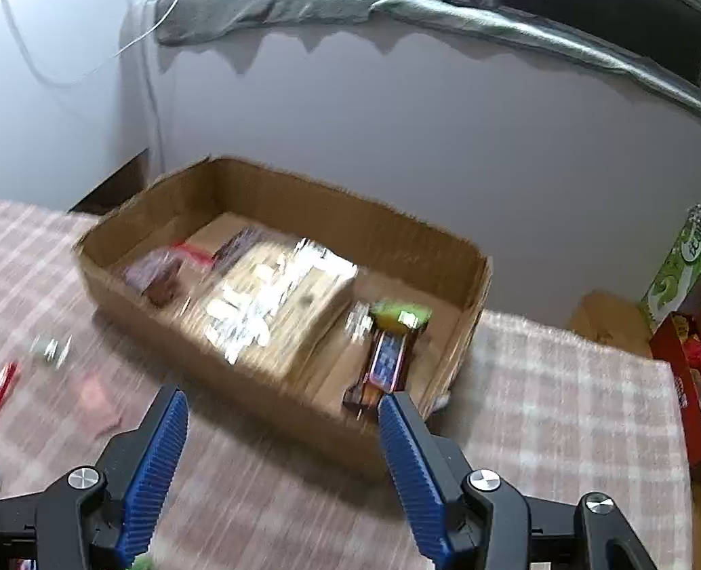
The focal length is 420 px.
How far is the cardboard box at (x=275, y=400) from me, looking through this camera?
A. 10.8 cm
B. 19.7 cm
B.
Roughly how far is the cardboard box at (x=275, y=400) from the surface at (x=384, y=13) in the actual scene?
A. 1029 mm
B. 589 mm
B.
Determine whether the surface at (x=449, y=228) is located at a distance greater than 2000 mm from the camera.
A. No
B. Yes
A.
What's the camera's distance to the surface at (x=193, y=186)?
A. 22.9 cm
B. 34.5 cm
B.
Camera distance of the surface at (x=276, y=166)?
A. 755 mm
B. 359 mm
A.
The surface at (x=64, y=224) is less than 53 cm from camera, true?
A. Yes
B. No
A.
